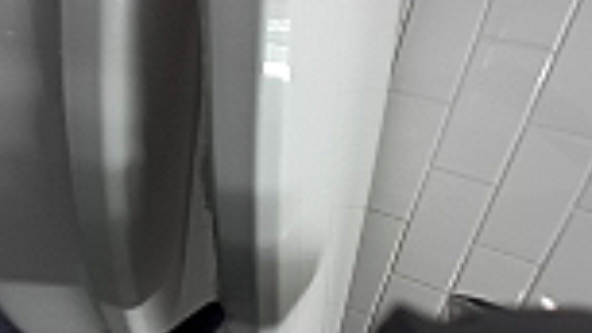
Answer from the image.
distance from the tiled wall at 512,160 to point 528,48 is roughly 5.2 inches
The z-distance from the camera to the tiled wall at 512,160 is 17.2 inches.
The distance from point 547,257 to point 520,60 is 9.7 inches.
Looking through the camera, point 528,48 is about 16.3 inches away.
